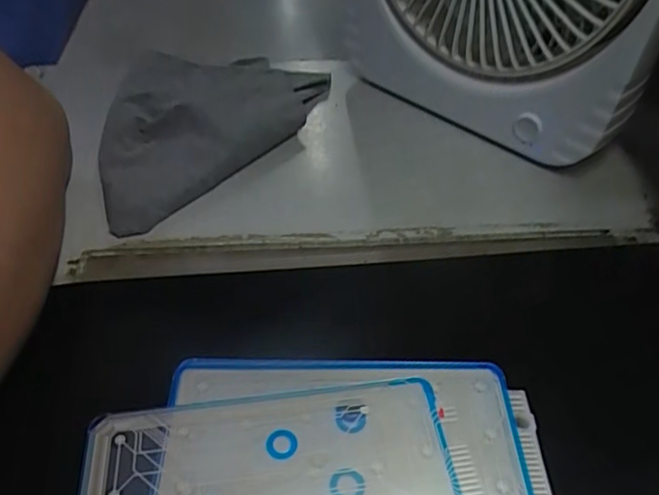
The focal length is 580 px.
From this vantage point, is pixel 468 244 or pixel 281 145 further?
pixel 281 145

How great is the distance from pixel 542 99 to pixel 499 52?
39mm

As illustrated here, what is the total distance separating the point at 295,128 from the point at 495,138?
0.128 m

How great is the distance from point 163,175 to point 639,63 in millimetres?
260

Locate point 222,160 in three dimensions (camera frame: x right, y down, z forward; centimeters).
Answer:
(-6.2, -5.1, 33.6)

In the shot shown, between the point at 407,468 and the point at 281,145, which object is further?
the point at 281,145

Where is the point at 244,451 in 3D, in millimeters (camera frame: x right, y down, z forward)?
(-26, 62, 175)

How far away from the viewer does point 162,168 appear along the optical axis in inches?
12.96

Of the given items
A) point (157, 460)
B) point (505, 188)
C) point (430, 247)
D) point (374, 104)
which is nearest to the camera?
point (157, 460)

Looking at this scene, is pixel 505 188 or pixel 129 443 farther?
pixel 505 188

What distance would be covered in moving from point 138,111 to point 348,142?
0.133m

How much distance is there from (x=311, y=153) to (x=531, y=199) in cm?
13.6

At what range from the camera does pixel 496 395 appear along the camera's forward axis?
7.54 inches

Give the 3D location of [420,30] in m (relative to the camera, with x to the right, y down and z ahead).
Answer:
(0.060, -0.142, 0.379)

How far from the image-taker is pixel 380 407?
18.7 cm

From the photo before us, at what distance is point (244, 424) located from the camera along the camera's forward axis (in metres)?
0.182

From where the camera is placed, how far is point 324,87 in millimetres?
412

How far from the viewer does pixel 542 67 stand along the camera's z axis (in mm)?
332

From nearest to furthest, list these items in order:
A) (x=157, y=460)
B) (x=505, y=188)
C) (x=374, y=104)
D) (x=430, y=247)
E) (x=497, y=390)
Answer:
1. (x=157, y=460)
2. (x=497, y=390)
3. (x=430, y=247)
4. (x=505, y=188)
5. (x=374, y=104)

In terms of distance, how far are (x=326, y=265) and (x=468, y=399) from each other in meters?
0.118

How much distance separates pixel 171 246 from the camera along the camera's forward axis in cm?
30.1

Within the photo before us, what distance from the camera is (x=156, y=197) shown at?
312 millimetres

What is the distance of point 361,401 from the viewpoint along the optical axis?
7.45 inches
